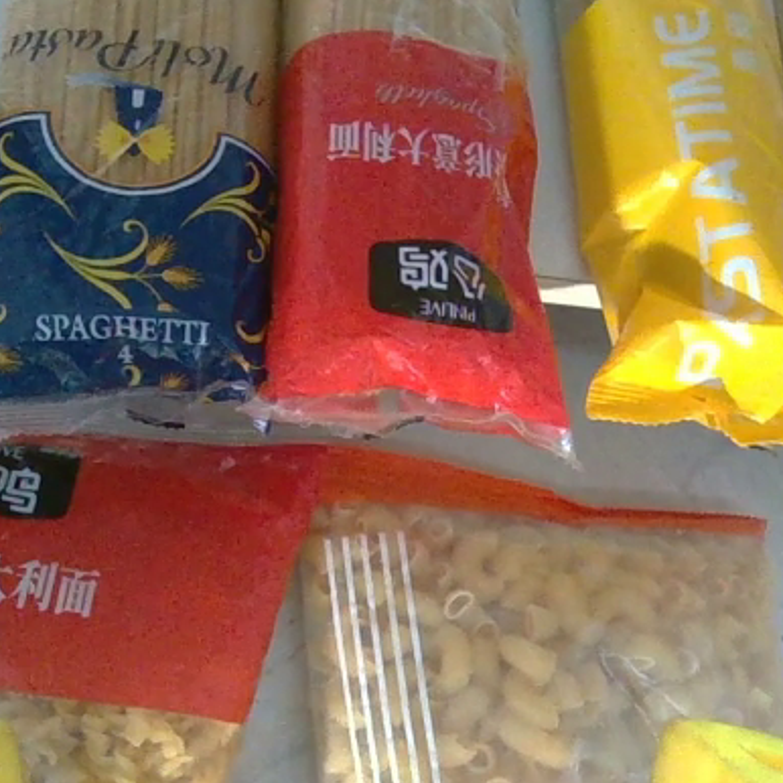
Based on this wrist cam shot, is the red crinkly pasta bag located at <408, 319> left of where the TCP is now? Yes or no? no
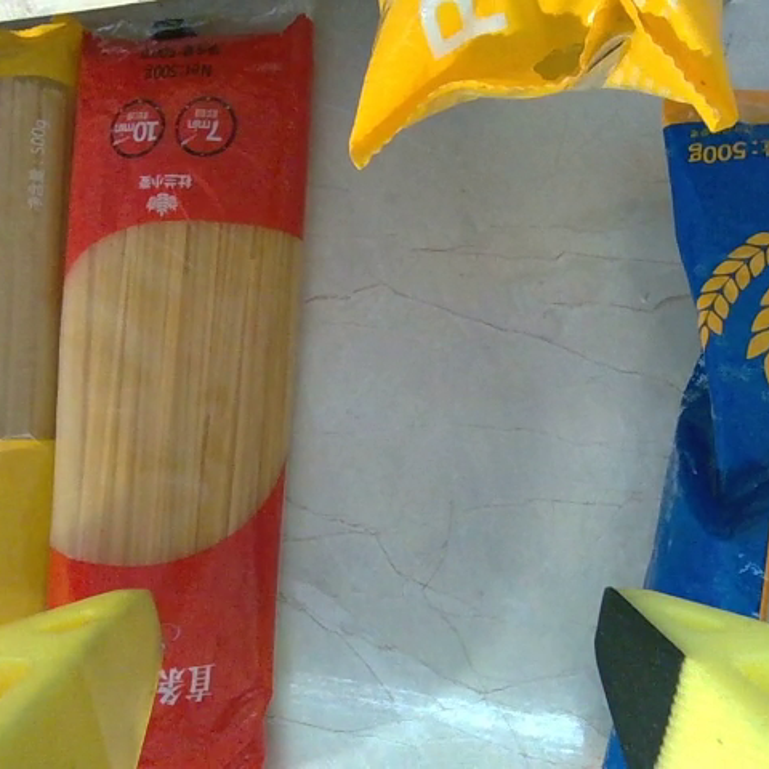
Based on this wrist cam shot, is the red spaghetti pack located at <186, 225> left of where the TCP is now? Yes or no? yes
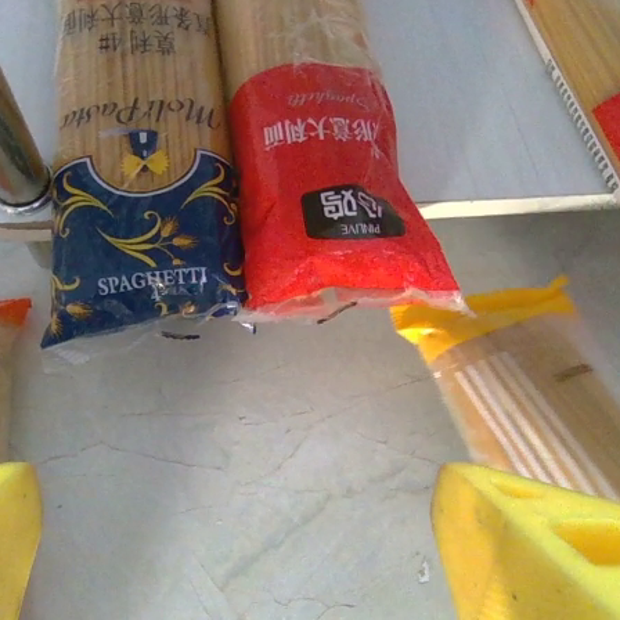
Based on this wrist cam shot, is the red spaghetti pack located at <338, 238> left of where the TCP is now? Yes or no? no
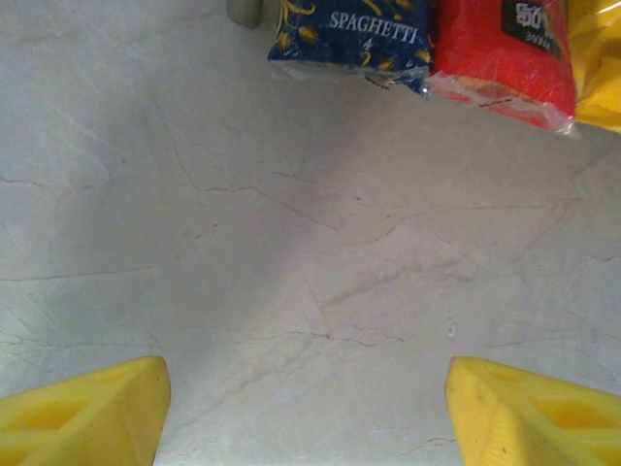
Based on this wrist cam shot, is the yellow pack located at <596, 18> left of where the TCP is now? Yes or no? no
